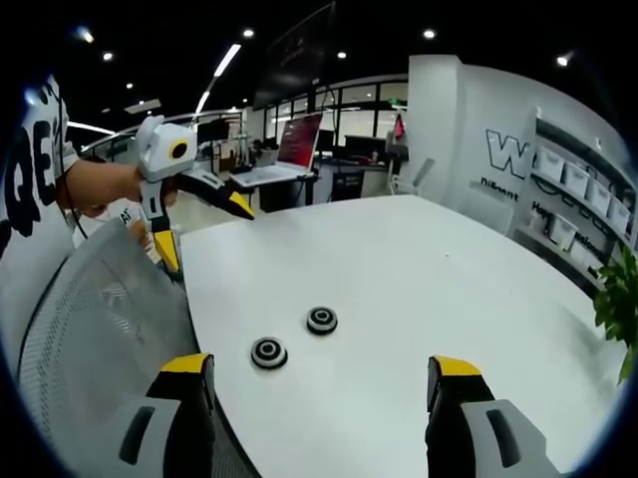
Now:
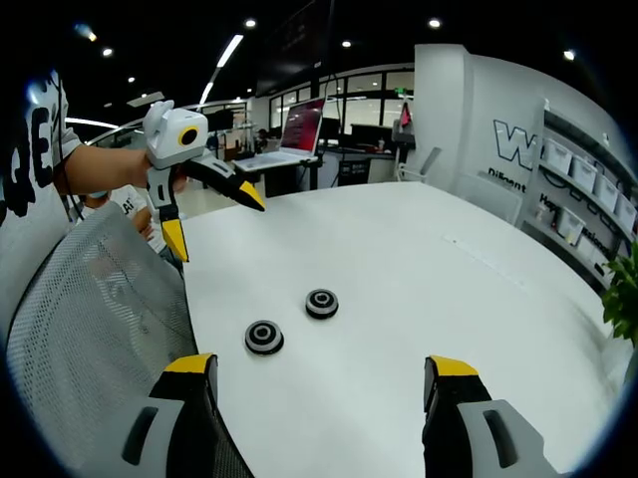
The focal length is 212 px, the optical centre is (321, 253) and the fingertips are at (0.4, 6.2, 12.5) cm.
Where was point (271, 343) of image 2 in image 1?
[276, 358]
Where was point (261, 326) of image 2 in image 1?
[266, 342]
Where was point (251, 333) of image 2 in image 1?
[257, 349]
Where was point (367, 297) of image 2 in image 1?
[364, 313]
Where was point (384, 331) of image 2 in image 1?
[381, 345]
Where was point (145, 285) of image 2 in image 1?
[144, 298]
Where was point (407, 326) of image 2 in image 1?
[403, 339]
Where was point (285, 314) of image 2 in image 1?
[287, 330]
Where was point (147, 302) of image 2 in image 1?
[147, 315]
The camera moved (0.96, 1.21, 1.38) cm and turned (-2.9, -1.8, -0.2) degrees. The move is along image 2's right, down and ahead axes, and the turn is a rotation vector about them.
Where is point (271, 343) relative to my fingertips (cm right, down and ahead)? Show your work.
Match in image 1: (276, 358)
Lens distortion: too large to triangulate
Depth ≈ 21.4 cm
Right of the camera ≈ -5.4 cm
Down from the camera ≈ 9.9 cm
Offset = (right, down, depth) - fingertips = (-5.4, 9.9, 21.4) - (0.4, 6.2, 12.5) = (-5.8, 3.7, 8.9) cm
Would closing now pinch that exact spot? no
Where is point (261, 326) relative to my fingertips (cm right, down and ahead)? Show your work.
Match in image 1: (266, 342)
Lens distortion: too large to triangulate
Depth ≈ 22.9 cm
Right of the camera ≈ -6.9 cm
Down from the camera ≈ 8.4 cm
Offset = (right, down, depth) - fingertips = (-6.9, 8.4, 22.9) - (0.4, 6.2, 12.5) = (-7.3, 2.2, 10.4) cm
Would closing now pinch that exact spot? no
